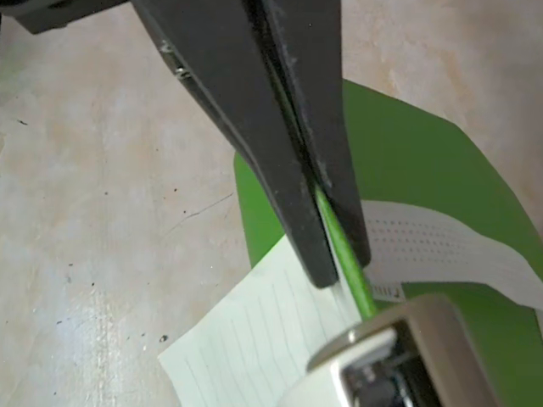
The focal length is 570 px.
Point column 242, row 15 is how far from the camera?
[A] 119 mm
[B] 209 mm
A

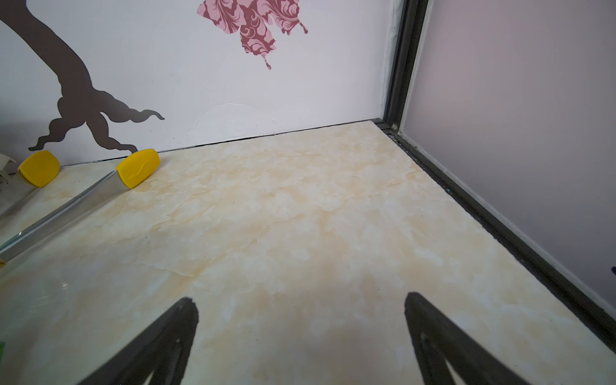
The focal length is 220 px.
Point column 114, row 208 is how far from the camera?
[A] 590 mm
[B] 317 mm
B

